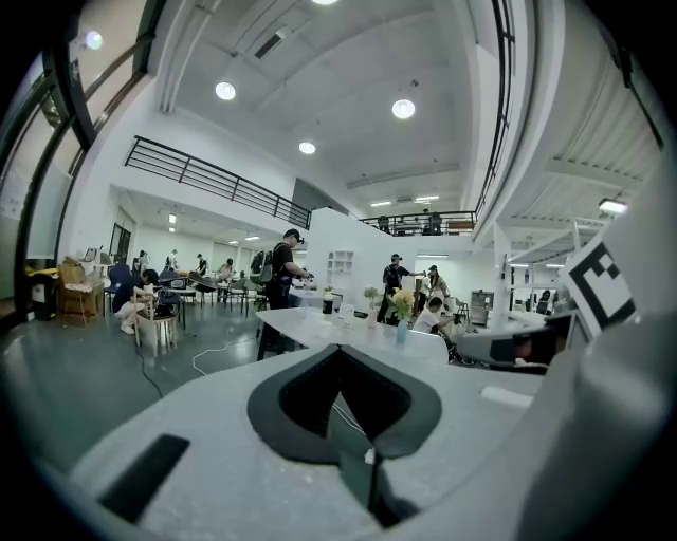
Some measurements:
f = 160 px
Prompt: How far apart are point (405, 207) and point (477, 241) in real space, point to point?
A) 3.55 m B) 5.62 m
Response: A) 3.55 m

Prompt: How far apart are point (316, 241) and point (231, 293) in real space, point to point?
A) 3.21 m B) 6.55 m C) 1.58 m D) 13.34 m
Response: A) 3.21 m

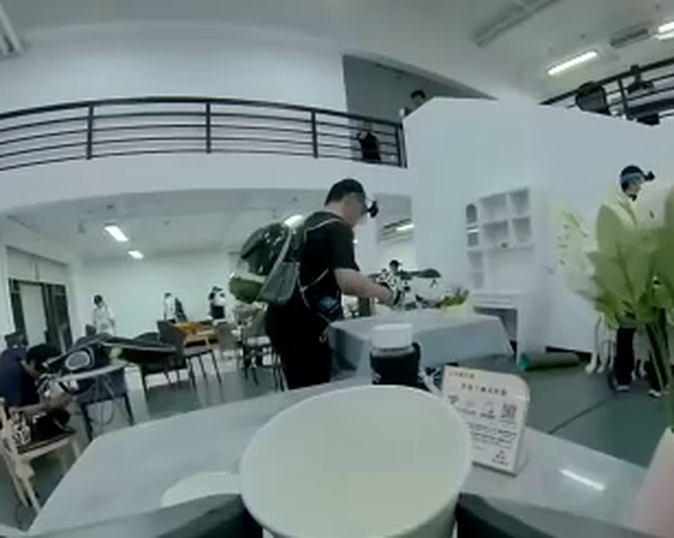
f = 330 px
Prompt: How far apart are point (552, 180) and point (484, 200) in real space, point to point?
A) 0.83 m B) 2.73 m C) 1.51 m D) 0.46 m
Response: A) 0.83 m

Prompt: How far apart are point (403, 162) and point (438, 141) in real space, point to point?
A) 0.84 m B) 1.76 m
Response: A) 0.84 m

